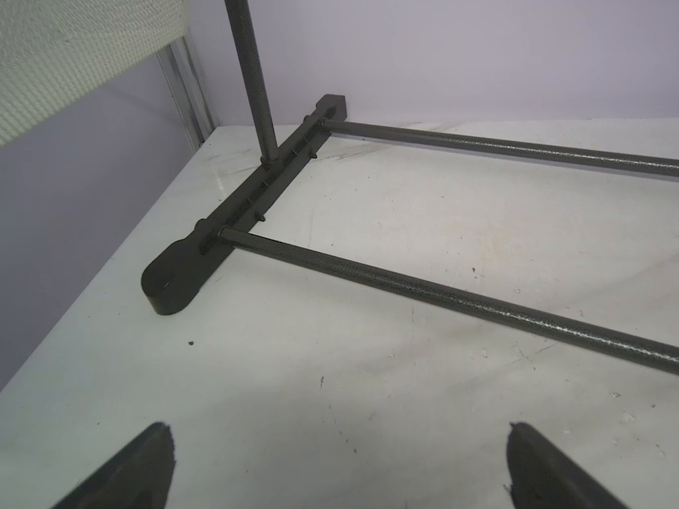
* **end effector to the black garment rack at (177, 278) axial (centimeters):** 14
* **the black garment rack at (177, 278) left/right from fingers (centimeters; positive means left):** 11
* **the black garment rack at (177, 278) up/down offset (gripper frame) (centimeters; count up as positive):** -3
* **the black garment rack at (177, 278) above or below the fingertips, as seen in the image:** above
